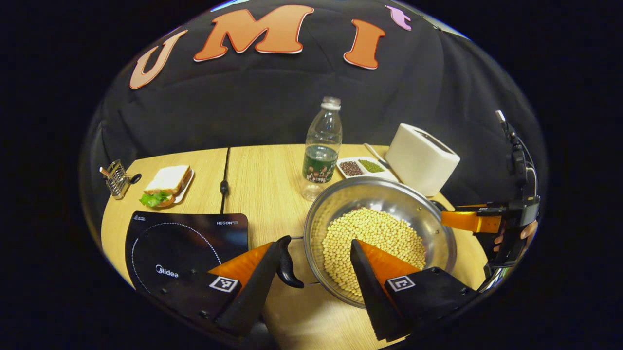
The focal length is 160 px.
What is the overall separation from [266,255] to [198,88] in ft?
1.923

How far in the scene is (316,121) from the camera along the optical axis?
0.239 metres

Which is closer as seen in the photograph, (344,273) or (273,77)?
(344,273)

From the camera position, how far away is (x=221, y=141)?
1.678ft

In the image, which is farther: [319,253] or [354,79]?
[354,79]

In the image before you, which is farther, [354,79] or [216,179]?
[354,79]

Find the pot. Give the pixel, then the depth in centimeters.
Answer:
[379, 233], 25.5 centimeters

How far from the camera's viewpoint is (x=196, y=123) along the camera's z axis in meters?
0.427

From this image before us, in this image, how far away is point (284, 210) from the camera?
311mm

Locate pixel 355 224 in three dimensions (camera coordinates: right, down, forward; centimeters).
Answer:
(8.2, 9.8, 26.8)

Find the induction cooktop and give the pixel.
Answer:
(185,243)

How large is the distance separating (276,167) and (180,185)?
0.866 ft

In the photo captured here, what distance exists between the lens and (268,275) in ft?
0.335

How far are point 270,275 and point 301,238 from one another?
16.0cm

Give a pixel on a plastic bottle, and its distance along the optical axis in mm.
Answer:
(321, 150), 255 mm

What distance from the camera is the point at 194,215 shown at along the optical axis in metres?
0.199

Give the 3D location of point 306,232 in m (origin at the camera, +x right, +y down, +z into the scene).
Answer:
(-0.005, 0.078, 0.184)

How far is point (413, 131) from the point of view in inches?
13.70

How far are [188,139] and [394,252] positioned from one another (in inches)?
29.52

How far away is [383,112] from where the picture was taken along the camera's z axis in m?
0.575
